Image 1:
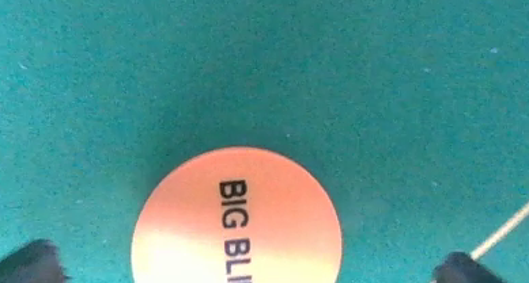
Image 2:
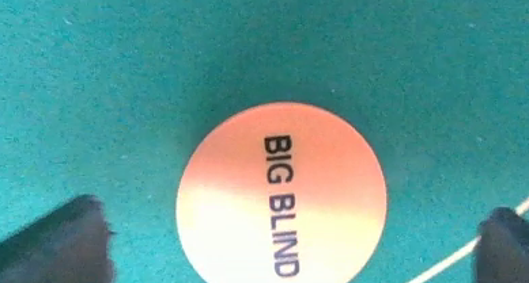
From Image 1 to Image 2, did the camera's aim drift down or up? down
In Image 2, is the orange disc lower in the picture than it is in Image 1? no
